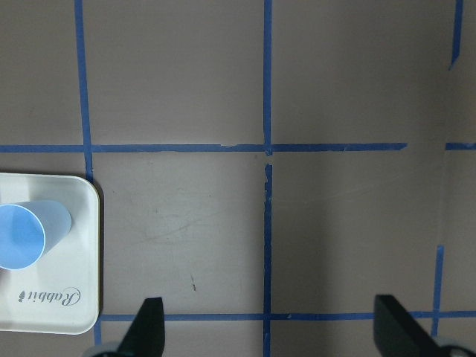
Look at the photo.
Prompt: State whether the tray at x=82, y=298 appears left or right of the gripper. Tell me briefly.
Response: The tray at x=82, y=298? left.

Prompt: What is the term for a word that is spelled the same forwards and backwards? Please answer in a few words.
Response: A palindrome

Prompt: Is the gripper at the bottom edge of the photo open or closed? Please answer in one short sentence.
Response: The gripper is open.

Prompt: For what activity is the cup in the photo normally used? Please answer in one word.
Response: Drinking

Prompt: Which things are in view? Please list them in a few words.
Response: Blue cup, white tray, blue lines, gripper fingers

